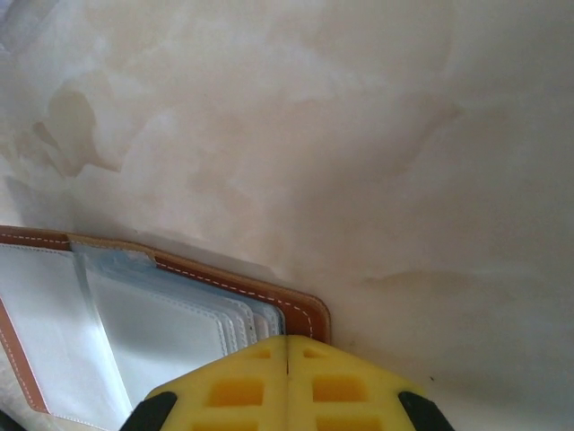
Q1. closest to cam between point 33,326 and point 347,74?
1: point 33,326 2: point 347,74
A1. 2

Q2. Point 218,409 is less than 3 inches from camera, true?
1: Yes 2: No
A2. 1

Q3. Please report the distance between the lens and point 165,92.
1: 7.2 inches 2: 3.4 inches 3: 0.7 inches 4: 1.6 inches
A3. 2

Q4. What depth would a depth sensor at the camera report for point 93,83?
1: 8.5 inches 2: 5.7 inches 3: 3.9 inches 4: 12.6 inches
A4. 3

Q5. What's the camera depth reading for point 106,85?
1: 3.8 inches 2: 6.9 inches 3: 12.7 inches 4: 2.1 inches
A5. 1

